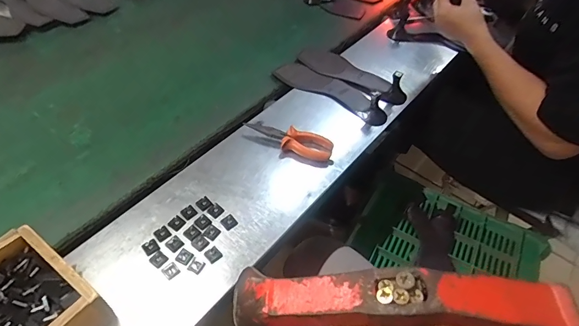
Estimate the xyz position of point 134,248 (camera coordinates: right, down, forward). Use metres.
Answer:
(-0.209, 0.115, 0.506)

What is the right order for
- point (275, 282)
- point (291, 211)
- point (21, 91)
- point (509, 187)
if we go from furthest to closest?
point (509, 187), point (21, 91), point (291, 211), point (275, 282)

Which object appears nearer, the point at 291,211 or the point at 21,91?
the point at 291,211

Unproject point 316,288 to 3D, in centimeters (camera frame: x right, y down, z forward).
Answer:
(1.3, 5.9, 17.7)

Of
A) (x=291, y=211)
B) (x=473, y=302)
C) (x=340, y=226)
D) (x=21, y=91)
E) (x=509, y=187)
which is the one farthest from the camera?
(x=340, y=226)

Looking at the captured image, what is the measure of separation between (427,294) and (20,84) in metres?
0.86

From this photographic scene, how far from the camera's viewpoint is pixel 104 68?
79.5cm

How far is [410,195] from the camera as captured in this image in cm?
83.4

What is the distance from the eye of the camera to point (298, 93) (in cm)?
73.6

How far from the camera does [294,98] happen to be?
2.383 feet

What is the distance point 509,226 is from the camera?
828 millimetres

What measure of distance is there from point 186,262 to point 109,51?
22.25 inches

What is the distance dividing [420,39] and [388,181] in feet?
1.16

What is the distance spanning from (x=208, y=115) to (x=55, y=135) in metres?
0.26

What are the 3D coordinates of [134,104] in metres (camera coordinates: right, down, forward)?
(-0.289, -0.108, 0.702)

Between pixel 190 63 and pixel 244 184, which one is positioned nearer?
pixel 244 184

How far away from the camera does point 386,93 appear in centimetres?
72.7

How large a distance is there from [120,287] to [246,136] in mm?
303

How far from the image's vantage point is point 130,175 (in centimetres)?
60.7

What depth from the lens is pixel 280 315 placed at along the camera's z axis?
174 millimetres

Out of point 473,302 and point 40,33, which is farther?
point 40,33

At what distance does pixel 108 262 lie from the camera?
495 mm

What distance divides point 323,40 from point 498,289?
900 mm
